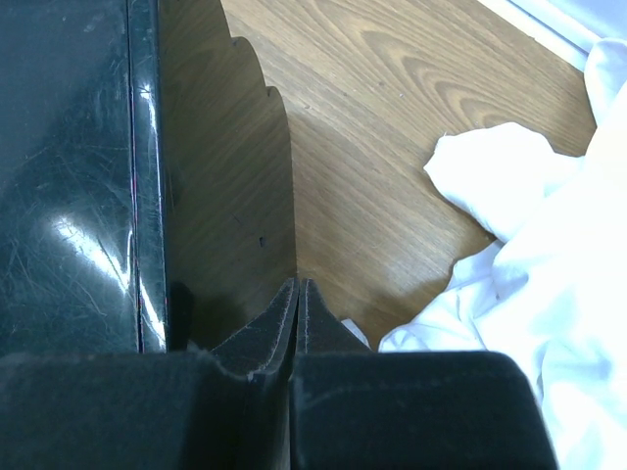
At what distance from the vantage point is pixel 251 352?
80 millimetres

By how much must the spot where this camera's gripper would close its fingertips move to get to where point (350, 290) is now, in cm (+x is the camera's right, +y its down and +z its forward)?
(3.1, 1.9, 12.9)

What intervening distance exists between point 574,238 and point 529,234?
2.1 cm

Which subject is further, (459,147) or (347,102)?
(347,102)

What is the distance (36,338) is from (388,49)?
0.889 feet

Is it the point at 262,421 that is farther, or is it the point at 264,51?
the point at 264,51

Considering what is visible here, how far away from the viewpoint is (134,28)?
0.099 metres

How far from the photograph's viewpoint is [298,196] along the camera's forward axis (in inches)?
11.16

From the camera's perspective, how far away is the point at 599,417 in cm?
20.2

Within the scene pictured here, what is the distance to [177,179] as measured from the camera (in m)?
0.106

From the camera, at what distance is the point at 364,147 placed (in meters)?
0.278

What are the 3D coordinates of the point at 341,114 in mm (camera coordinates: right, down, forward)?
(18, -90, 280)

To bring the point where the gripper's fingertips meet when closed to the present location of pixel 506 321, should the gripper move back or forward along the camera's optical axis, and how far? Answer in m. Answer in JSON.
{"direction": "forward", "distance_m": 0.061}

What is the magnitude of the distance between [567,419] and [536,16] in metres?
0.260

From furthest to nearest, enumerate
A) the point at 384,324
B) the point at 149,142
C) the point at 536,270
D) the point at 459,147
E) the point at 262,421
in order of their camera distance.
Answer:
the point at 384,324
the point at 459,147
the point at 536,270
the point at 149,142
the point at 262,421

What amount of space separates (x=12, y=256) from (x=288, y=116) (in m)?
0.216

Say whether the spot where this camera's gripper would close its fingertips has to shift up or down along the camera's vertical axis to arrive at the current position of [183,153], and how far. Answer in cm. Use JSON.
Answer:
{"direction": "up", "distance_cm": 4.4}

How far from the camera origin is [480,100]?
0.268m

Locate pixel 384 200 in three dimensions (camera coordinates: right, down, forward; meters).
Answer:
(0.049, -0.026, 0.275)

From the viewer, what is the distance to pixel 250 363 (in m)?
0.072

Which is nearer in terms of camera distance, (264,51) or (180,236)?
(180,236)

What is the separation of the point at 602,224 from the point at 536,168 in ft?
0.177

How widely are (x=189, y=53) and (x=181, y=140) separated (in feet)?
0.098

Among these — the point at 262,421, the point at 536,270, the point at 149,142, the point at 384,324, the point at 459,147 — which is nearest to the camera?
the point at 262,421

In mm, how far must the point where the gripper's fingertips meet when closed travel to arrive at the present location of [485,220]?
140

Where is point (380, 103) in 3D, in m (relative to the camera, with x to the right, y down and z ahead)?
(0.046, -0.096, 0.277)

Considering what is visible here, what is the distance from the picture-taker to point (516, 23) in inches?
10.48
